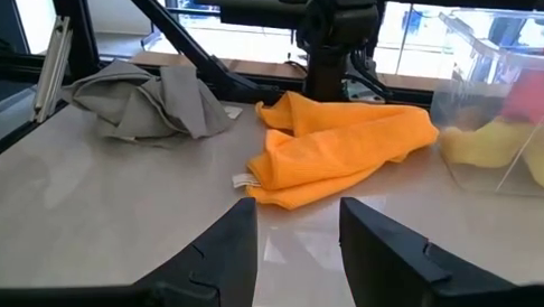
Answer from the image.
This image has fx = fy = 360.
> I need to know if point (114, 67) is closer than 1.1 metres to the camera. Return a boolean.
True
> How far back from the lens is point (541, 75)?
0.305 metres
